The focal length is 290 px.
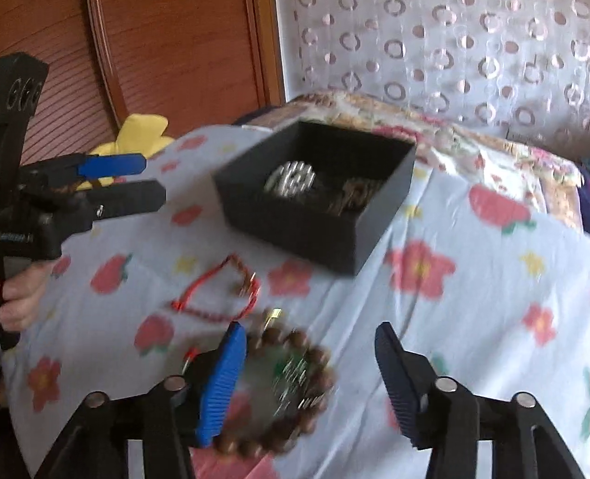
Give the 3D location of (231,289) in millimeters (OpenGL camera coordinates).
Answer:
(-46, -36, -199)

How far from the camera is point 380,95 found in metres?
1.77

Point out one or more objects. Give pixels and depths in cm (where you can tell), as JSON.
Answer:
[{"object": "wooden door", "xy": [150, 39], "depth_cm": 65.8}, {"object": "brown bead bracelet", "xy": [284, 390]}, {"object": "black open box", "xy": [316, 191], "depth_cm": 24.3}, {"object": "red cord bracelet", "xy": [219, 293]}]

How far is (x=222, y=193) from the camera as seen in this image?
0.718 feet

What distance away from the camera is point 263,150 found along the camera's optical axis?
251mm

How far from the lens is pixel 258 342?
0.495 ft

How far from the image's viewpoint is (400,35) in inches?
55.32

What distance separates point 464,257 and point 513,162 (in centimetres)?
96.9

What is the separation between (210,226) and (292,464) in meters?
0.21

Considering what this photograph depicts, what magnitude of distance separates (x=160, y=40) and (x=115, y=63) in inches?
7.21

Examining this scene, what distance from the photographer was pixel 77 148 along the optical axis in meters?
0.63

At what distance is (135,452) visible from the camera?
11.4 centimetres

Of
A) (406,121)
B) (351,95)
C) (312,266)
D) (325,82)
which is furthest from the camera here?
(325,82)

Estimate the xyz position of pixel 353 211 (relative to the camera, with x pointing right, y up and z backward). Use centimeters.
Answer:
(4.5, 2.2, -21.9)

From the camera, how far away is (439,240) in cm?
21.2

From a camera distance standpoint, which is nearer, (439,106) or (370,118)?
(370,118)

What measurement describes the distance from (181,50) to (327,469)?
1115mm

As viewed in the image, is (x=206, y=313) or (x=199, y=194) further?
(x=199, y=194)
